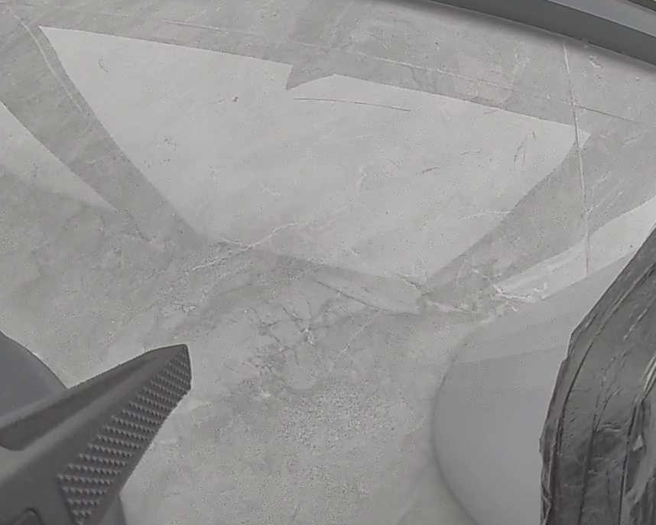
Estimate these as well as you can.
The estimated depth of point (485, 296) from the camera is 32.9cm.
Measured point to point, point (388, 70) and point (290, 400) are 33.0cm apart.
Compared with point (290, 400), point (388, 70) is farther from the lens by 7.2cm.
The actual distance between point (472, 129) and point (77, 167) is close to 39.8cm.
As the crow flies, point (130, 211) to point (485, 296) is 32.0cm.
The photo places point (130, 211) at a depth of 34.1cm.
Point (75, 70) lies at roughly 37.8cm from the camera.
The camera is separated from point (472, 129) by 36.6cm.
